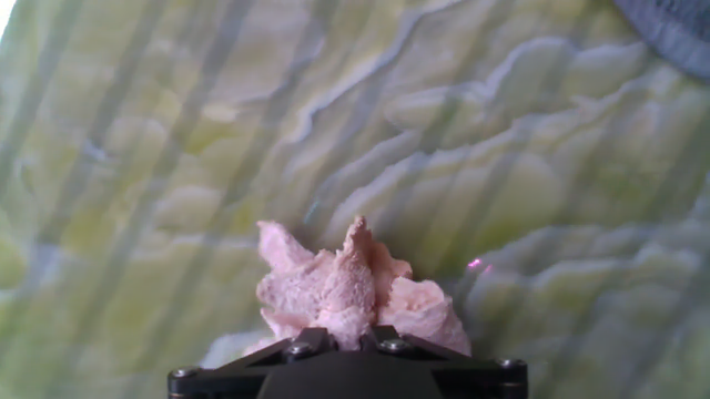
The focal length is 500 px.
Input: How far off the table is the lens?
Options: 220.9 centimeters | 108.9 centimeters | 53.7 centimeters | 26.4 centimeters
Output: 26.4 centimeters
